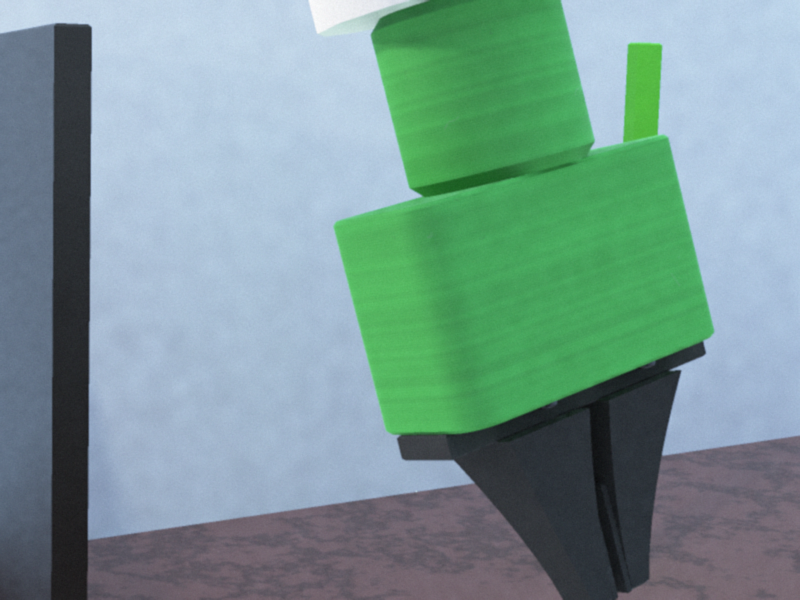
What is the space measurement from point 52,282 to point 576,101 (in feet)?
6.03

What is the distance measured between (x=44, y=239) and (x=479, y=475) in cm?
190.1

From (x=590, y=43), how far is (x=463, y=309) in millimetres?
3863

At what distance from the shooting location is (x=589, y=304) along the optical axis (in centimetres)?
39.1

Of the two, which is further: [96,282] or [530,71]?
[96,282]

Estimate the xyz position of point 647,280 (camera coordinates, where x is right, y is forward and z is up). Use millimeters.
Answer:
(60, 403, 5)

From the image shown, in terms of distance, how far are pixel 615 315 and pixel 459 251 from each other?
4.9 cm

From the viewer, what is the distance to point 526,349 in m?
0.38

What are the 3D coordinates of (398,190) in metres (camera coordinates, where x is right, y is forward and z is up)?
(-0.003, 3.854, 0.254)

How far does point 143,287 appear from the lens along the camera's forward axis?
3.49 meters

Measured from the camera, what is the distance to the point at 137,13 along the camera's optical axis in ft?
11.18

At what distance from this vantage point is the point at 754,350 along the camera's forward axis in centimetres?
465.0

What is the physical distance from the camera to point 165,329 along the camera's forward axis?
3.54 metres

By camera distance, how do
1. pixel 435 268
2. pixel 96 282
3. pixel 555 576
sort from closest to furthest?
pixel 435 268, pixel 555 576, pixel 96 282

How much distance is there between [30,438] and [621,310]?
210.2cm

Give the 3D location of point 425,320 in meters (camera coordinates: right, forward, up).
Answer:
(0.006, 0.371, -0.005)

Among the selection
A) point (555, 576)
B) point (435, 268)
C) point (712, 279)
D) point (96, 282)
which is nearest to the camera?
point (435, 268)

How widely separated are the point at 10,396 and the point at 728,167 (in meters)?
2.44

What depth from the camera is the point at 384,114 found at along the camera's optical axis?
3.80 metres

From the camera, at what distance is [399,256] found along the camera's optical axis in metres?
0.37

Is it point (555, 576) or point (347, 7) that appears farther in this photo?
point (555, 576)

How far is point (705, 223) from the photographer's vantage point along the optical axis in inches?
176.05
